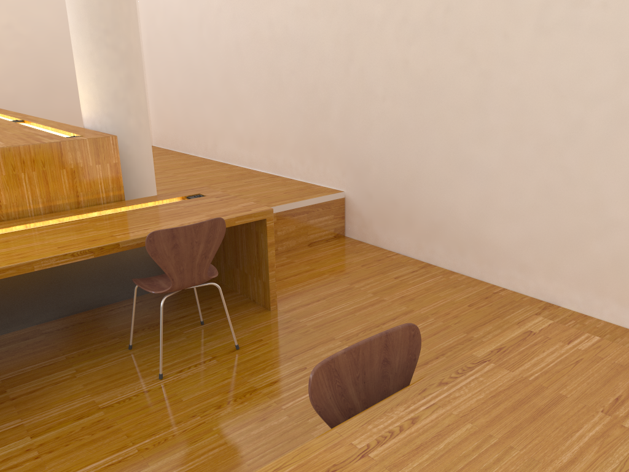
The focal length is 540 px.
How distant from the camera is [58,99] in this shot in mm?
6242

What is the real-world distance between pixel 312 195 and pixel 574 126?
1976 millimetres

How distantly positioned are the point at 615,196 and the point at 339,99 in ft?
7.02

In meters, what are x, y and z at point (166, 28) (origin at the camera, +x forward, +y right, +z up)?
(6.15, -1.67, 2.34)

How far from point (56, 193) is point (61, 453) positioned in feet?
4.93

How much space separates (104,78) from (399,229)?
225 centimetres

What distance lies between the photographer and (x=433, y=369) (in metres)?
2.52

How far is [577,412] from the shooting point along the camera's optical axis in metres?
1.22

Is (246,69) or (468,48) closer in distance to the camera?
(468,48)

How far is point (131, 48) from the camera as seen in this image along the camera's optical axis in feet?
11.5

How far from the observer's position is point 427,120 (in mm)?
3607

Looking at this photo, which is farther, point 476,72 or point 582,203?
point 476,72

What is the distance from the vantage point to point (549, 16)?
2855mm

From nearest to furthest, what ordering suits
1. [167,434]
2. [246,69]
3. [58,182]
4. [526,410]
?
[526,410], [167,434], [58,182], [246,69]

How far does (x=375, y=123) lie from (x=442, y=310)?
5.03 feet

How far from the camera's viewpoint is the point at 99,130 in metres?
3.56

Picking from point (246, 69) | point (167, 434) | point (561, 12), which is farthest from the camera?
point (246, 69)

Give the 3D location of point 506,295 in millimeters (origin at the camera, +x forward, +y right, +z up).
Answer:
(3299, 1162, -359)

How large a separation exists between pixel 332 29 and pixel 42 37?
12.2ft

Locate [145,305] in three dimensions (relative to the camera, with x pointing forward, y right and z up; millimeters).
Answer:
(3249, -1006, -416)

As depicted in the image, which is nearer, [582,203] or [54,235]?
[54,235]

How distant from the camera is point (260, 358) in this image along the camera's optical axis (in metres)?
2.64

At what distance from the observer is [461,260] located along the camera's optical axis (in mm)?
3628
